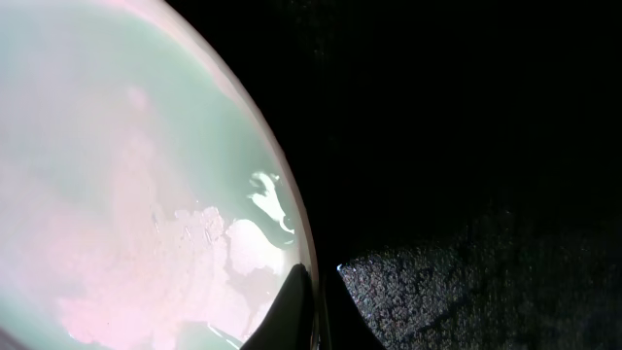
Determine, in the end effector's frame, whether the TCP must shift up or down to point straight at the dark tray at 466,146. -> up
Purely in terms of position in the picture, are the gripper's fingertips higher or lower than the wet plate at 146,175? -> lower
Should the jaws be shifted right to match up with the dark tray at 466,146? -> yes
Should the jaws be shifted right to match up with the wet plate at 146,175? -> no
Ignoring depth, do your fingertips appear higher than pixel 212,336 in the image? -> yes
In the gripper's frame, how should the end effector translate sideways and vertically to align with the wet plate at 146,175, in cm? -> 5.5 cm to the left, 2.6 cm up
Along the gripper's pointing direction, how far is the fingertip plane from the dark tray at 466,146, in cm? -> ~0.7 cm
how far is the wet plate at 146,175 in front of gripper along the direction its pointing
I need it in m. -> ~0.025 m
